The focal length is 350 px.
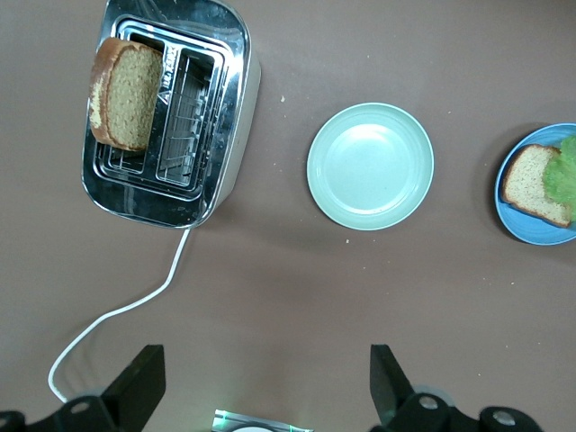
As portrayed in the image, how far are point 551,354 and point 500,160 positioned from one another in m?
0.395

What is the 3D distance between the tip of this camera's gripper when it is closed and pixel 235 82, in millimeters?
291

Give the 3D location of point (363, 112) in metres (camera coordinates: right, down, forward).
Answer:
(0.110, -0.164, 0.534)

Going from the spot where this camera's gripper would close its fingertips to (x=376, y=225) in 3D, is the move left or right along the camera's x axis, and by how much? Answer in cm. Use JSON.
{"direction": "right", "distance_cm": 15.1}

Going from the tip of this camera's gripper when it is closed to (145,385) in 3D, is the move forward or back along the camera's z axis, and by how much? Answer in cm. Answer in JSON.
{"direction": "back", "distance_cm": 3.4}

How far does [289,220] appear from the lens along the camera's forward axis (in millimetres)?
589

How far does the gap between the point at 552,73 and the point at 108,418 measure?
70.3cm

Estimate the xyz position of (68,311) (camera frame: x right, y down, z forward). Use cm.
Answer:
(-39.9, 16.5, 61.9)

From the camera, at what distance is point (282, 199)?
0.580 meters

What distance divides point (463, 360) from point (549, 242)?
265mm

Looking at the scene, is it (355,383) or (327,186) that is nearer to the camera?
(327,186)

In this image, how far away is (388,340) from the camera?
0.647 meters

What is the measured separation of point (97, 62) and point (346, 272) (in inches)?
18.48

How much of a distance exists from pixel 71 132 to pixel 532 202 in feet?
2.464

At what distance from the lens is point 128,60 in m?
0.328

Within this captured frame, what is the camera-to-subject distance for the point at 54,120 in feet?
1.776

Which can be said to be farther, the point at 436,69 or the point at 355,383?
the point at 355,383

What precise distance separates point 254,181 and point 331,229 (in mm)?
153

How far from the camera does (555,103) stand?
0.554 m

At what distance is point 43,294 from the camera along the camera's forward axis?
0.610 m

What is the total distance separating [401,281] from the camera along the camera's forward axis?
0.620 metres

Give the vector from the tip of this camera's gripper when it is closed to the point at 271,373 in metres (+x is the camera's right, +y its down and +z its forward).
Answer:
(-0.028, 0.231, 0.495)

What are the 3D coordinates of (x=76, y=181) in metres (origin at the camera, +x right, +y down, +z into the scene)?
(-0.350, -0.063, 0.565)

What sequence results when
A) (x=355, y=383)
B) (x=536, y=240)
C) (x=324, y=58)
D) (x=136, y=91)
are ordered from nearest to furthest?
(x=136, y=91), (x=324, y=58), (x=536, y=240), (x=355, y=383)

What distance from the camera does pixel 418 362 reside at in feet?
2.164

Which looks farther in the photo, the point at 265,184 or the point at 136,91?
the point at 265,184

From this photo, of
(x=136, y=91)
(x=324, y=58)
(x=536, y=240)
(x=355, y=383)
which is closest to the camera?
(x=136, y=91)
